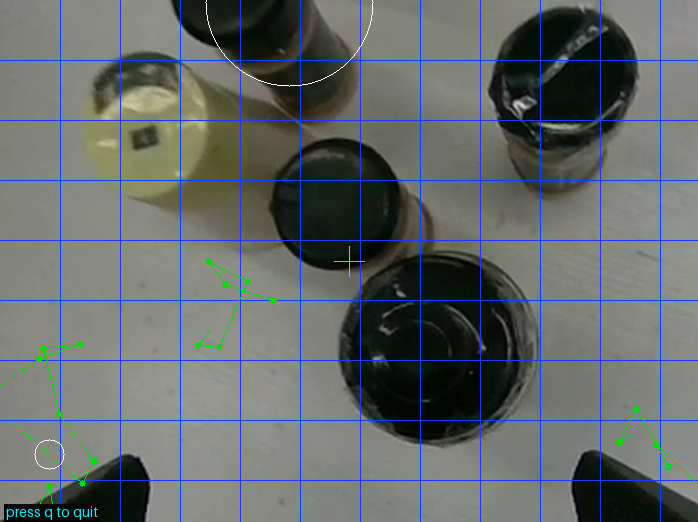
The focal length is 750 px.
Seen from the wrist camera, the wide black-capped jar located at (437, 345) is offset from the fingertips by 0.6 inches to the right.
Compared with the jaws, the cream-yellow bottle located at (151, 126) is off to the left.
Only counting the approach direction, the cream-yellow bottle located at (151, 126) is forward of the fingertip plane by 5.0 inches.
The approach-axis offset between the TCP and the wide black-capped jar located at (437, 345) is 1.0 inches.
